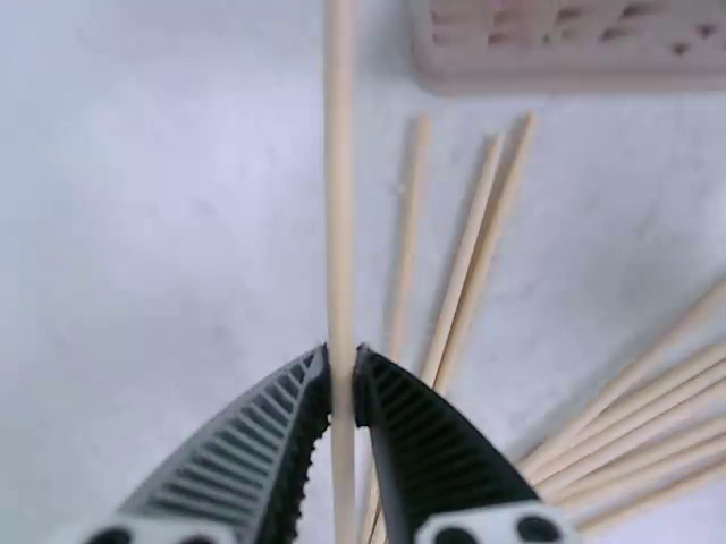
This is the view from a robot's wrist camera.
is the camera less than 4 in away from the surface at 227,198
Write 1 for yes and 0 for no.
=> 0
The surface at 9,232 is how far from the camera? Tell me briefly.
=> Maybe 9.1 in.
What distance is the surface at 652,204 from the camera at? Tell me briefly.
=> Maybe 7.7 in.
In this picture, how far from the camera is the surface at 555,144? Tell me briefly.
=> Around 7.8 in.
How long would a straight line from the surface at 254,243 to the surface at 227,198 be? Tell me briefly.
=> About 0.9 in, straight-line.
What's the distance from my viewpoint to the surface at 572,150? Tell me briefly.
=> Roughly 7.8 in.
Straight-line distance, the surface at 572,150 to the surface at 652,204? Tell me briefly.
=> Somewhere around 1.4 in.
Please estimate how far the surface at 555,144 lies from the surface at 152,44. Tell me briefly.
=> The distance is about 6.6 in.
